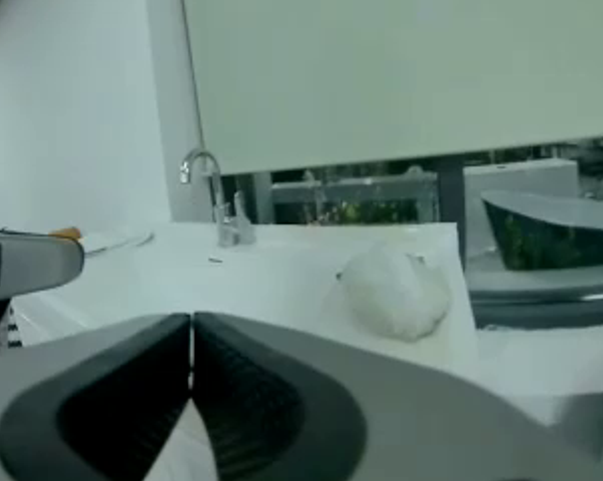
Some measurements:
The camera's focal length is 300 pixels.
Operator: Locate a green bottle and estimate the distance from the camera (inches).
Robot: not visible
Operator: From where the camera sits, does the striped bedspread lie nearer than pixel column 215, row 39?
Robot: can't see any striped bedspread
Operator: What's the depth to pixel column 381, row 211? Roughly is fine.
Robot: 46 inches
